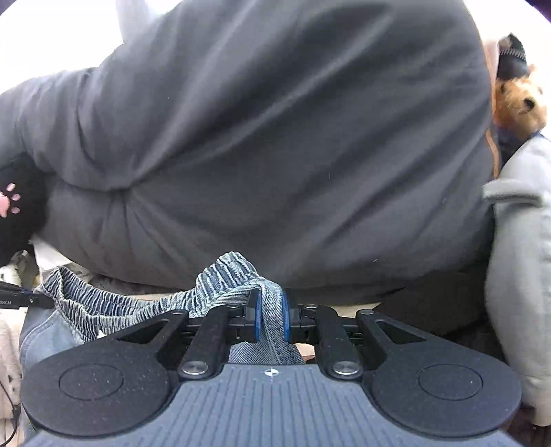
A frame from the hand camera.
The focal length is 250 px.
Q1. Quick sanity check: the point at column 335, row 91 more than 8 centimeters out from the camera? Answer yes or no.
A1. yes

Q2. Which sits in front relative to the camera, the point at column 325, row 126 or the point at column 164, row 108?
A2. the point at column 325, row 126

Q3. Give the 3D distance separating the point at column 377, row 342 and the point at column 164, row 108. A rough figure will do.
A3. 28 centimeters

